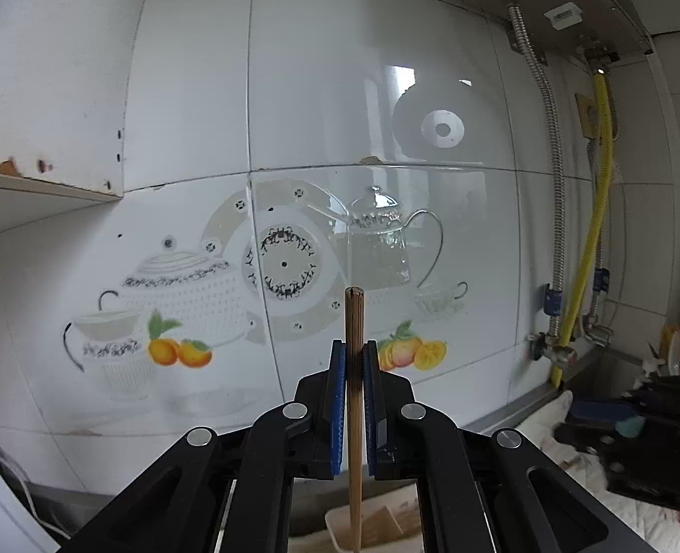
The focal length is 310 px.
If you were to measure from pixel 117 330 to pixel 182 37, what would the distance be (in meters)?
0.30

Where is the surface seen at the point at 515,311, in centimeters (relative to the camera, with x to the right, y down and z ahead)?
(24.8, 5.1, 38.9)

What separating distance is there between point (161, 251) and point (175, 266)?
1.9 centimetres

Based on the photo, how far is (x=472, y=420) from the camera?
402 millimetres

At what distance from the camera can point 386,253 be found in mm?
313

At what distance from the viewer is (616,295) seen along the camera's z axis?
0.46 metres

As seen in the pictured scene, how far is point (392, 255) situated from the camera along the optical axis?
1.036 ft

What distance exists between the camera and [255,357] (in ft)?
0.95

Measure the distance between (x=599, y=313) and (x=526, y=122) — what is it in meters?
0.44

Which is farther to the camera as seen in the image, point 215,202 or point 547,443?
point 547,443

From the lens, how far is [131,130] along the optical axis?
0.22 metres

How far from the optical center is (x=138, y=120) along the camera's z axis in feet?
0.71

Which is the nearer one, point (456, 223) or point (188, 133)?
point (188, 133)

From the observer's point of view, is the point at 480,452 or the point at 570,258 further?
the point at 570,258

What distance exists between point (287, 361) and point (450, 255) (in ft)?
0.70

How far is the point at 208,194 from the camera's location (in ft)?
0.83

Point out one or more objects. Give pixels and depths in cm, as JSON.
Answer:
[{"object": "tiled kitchen wall", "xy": [302, 97], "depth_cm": 26.1}]

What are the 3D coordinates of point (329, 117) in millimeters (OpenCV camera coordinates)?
(-12, -154, 272)
